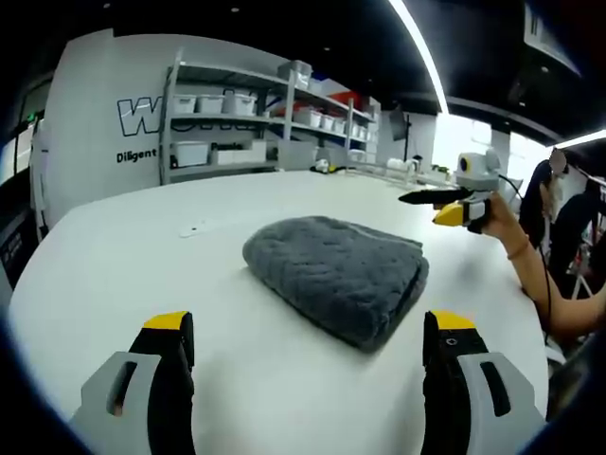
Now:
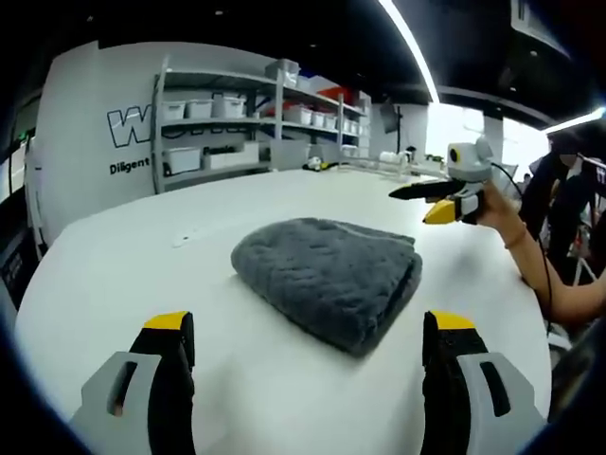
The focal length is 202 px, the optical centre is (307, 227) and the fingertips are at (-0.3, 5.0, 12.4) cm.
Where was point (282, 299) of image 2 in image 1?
[295, 292]
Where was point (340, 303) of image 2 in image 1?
[354, 298]
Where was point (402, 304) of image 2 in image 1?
[410, 304]
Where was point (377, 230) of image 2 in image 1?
[386, 233]
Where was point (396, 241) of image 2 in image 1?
[406, 243]
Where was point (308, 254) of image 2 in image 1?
[321, 250]
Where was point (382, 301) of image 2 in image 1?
[394, 299]
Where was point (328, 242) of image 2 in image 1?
[340, 240]
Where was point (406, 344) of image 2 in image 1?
[413, 342]
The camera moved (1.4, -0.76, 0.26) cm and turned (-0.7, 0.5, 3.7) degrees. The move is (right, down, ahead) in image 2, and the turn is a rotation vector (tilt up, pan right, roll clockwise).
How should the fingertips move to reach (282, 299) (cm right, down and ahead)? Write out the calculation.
Match in image 1: (295, 292)
Lens distortion: too large to triangulate
Depth ≈ 17.6 cm
Right of the camera ≈ -2.3 cm
Down from the camera ≈ 6.6 cm
From the fingertips = (right, down, depth) − fingertips = (-2.3, 6.6, 17.6) − (-0.3, 5.0, 12.4) = (-2.0, 1.6, 5.2) cm
Between the fingers? no
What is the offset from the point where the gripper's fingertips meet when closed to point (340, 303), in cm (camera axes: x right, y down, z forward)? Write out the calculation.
Match in image 1: (354, 298)
Lens distortion: too large to triangulate
Depth ≈ 15.1 cm
Right of the camera ≈ 2.6 cm
Down from the camera ≈ 6.1 cm
From the fingertips = (right, down, depth) − fingertips = (2.6, 6.1, 15.1) − (-0.3, 5.0, 12.4) = (2.9, 1.1, 2.7) cm
Between the fingers? no
